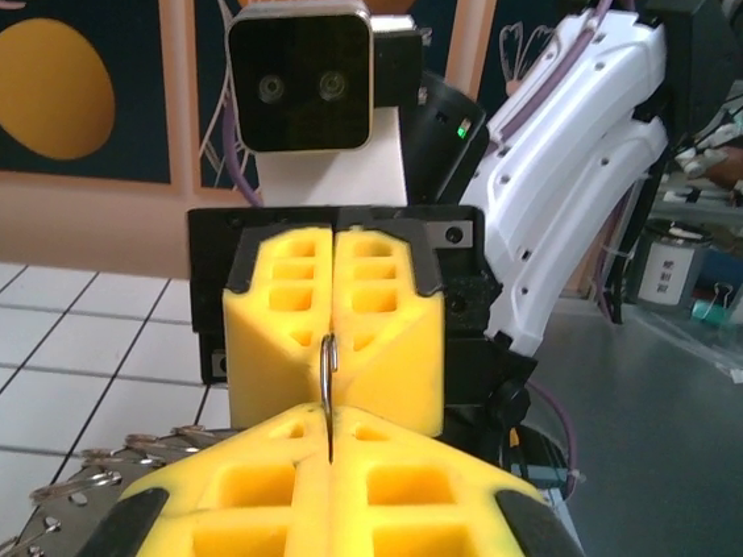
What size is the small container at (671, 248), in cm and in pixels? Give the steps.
Real span ~ 12.2 cm
Edges: (653, 310), (680, 223)
Span in the image = sqrt((680 - 653)**2 + (310 - 223)**2) = 91 px
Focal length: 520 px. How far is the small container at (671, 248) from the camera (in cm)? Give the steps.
Distance from the camera = focal length * real span / span in the image = 520 * 12.2 / 91 = 69.7 cm
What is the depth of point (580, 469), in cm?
47.5
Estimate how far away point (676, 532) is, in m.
0.427
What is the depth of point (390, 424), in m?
0.083
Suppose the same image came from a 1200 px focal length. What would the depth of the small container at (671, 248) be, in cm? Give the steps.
Distance from the camera = focal length * real span / span in the image = 1200 * 12.2 / 91 = 160.9 cm
